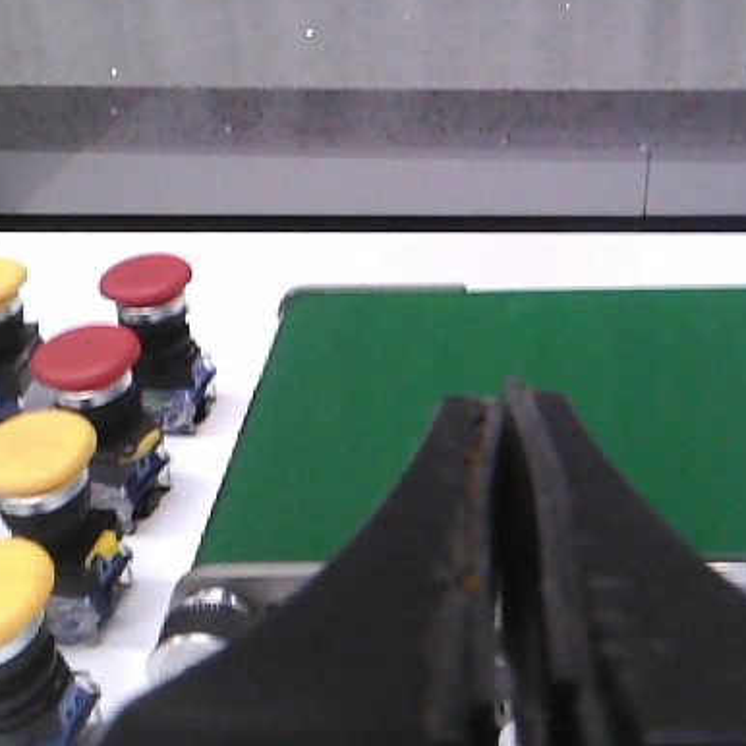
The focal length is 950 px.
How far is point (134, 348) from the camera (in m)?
0.37
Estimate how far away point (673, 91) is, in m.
0.55
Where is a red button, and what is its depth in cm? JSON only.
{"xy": [89, 358], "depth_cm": 35.6}
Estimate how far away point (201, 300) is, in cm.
53.6
